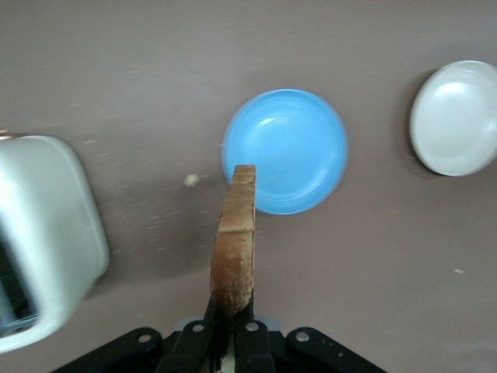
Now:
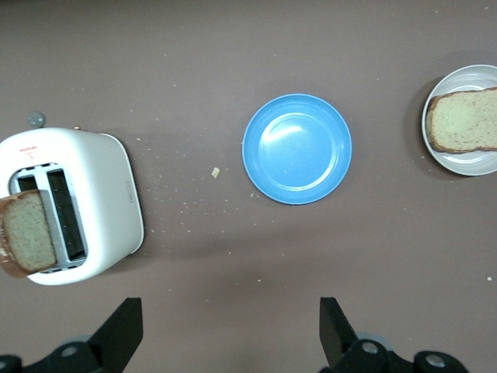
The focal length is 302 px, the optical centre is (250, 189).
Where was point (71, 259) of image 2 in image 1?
[15, 319]
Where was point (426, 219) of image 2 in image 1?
[409, 220]
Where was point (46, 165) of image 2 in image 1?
out of view
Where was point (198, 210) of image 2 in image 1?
[171, 224]
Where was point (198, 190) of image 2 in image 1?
[171, 202]
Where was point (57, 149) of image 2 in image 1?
out of view
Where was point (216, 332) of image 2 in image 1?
hidden
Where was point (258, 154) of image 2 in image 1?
[242, 158]
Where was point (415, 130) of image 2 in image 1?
[405, 130]
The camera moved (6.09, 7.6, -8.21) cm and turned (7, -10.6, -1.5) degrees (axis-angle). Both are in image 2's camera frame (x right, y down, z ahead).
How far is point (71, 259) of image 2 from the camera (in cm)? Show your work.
In image 1: (15, 319)
Lens distortion: small
Without the rotation = (15, 319) rotated by (-7, 10.6, 1.5) degrees = (81, 341)
Parallax in y = 341 - 259 = 82 px
Pixels from centre = 341 - 189 = 152 px
Depth = (focal length * move down - pixels from centre * move ahead) / parallax = (302 * 7.6 - 152 * (-8.21)) / 82 = (2295.2 - (-1247.92)) / 82 = 3543.12 / 82 = 43.2 cm
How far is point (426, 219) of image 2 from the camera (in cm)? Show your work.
In image 1: (409, 220)
Lens distortion: small
Without the rotation = (409, 220) rotated by (-7, 10.6, 1.5) degrees = (493, 270)
Parallax in x = 493 - 426 = 67 px
Pixels from centre = 493 - 250 = 243 px
Depth = (focal length * move right - pixels from centre * move ahead) / parallax = (302 * 6.09 - 243 * (-8.21)) / 67 = (1839.18 - (-1995.03)) / 67 = 3834.21 / 67 = 57.2 cm
